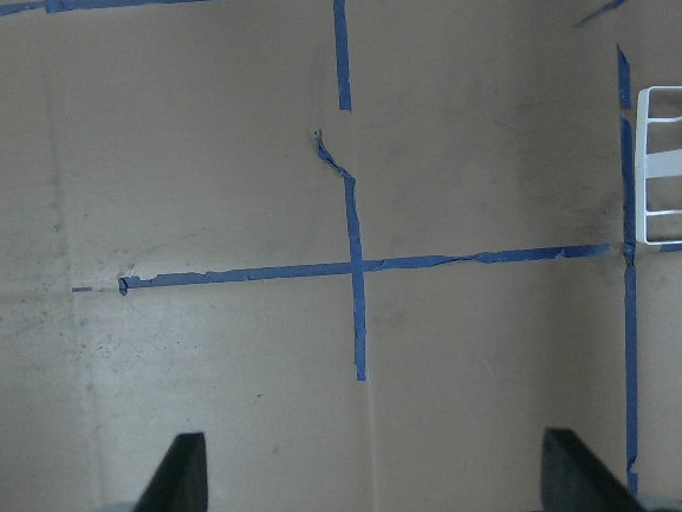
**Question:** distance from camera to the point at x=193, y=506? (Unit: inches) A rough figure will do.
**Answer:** Roughly 5 inches.

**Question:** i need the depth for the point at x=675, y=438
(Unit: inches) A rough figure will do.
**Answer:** The camera is 20 inches from the point at x=675, y=438.

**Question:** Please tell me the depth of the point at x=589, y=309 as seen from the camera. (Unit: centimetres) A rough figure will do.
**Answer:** About 48 centimetres from the camera.

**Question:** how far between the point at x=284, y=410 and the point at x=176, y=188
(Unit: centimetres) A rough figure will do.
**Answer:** I'd say 22 centimetres.

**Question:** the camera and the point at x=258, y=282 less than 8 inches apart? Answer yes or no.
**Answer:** No.

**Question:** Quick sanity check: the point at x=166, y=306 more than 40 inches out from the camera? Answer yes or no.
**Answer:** No.

